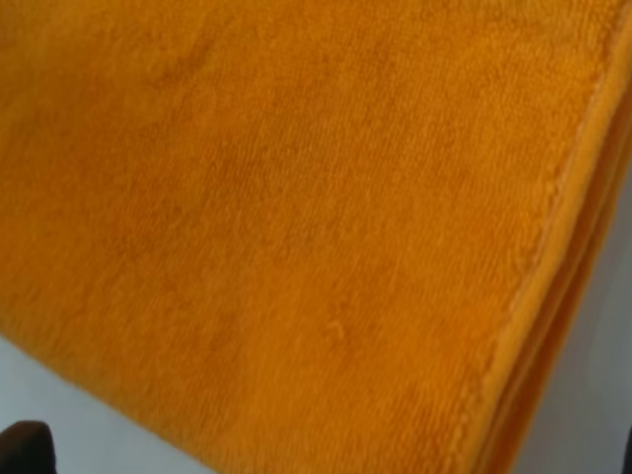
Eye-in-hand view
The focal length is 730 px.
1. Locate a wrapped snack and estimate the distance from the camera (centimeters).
not in frame
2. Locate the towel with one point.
[288, 208]
